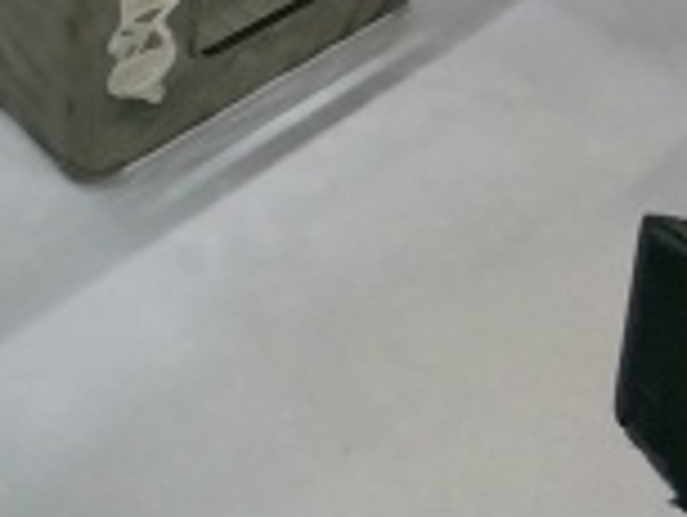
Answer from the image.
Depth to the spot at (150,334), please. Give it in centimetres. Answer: 24
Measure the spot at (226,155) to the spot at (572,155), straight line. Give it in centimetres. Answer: 11
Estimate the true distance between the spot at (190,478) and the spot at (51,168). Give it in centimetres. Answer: 10
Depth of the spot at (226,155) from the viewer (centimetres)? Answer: 29
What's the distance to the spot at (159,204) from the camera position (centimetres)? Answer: 27
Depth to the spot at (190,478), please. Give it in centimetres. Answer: 22
